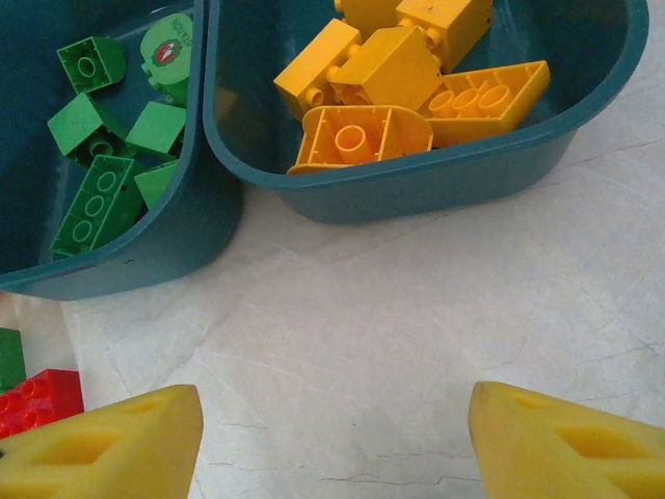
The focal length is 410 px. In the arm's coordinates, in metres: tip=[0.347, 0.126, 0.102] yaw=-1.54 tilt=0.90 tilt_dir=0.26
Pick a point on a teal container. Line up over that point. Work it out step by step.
Teal container: pixel (592, 41)
Where the gripper would land: (392, 414)
Offset right in the picture: about 0.093 m
Offset up in the picture: about 0.129 m
Picture right, in the arm's axes = (cos(yaw), sin(yaw)) = (cos(-1.54), sin(-1.54)) = (0.031, -1.000)
Picture up, in the arm's axes = (-sin(yaw), cos(yaw)) = (1.000, 0.031)
Move = offset right * picture right + offset up * picture up = 0.093 * (0.031, -1.000) + 0.129 * (1.000, 0.031) = (0.132, -0.089) m
New position = tip + move = (0.347, 0.126) + (0.132, -0.089) = (0.479, 0.037) m
Distance to move = sqrt(0.132^2 + (-0.089)^2) = 0.159 m
Lined up to begin with (within 0.02 m)? 0.159 >= 0.02, so no
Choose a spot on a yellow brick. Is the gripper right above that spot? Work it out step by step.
Yellow brick: pixel (303, 85)
Where the gripper would land: (392, 414)
Offset right in the picture: about -0.027 m
Offset up in the picture: about 0.153 m
Picture right, in the arm's axes = (cos(yaw), sin(yaw)) = (cos(-1.54), sin(-1.54)) = (0.031, -1.000)
Picture up, in the arm's axes = (-sin(yaw), cos(yaw)) = (1.000, 0.031)
Move = offset right * picture right + offset up * picture up = -0.027 * (0.031, -1.000) + 0.153 * (1.000, 0.031) = (0.152, 0.032) m
New position = tip + move = (0.347, 0.126) + (0.152, 0.032) = (0.499, 0.158) m
Distance to move = sqrt(0.152^2 + 0.032^2) = 0.155 m
Lined up (within 0.02 m)? 0.155 >= 0.02, so no
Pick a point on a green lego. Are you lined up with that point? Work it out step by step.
Green lego: pixel (94, 61)
Where the gripper would land: (392, 414)
Offset right in the picture: about -0.190 m
Offset up in the picture: about 0.235 m
Picture right, in the arm's axes = (cos(yaw), sin(yaw)) = (cos(-1.54), sin(-1.54)) = (0.031, -1.000)
Picture up, in the arm's axes = (-sin(yaw), cos(yaw)) = (1.000, 0.031)
Move = offset right * picture right + offset up * picture up = -0.190 * (0.031, -1.000) + 0.235 * (1.000, 0.031) = (0.229, 0.197) m
New position = tip + move = (0.347, 0.126) + (0.229, 0.197) = (0.576, 0.323) m
Distance to move = sqrt(0.229^2 + 0.197^2) = 0.302 m
Lined up (within 0.02 m)? 0.302 >= 0.02, so no
